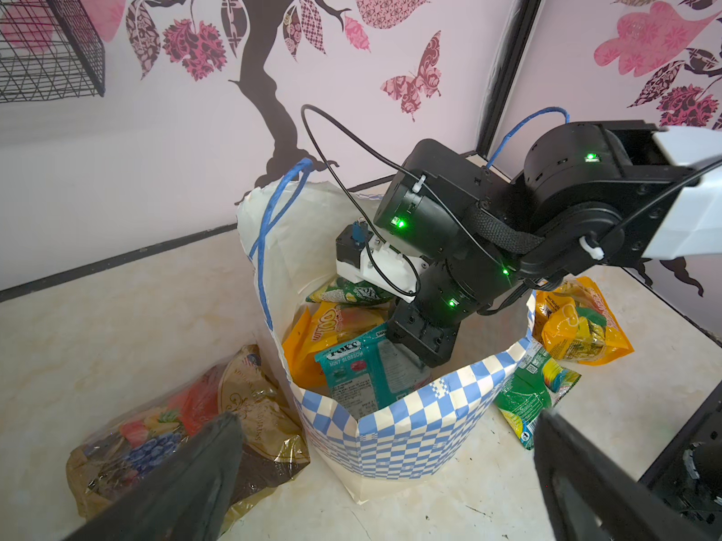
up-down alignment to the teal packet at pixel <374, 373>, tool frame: Down: 188 millimetres
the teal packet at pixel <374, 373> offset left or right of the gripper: Left: 9 millimetres
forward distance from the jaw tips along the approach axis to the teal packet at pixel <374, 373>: 202 millimetres
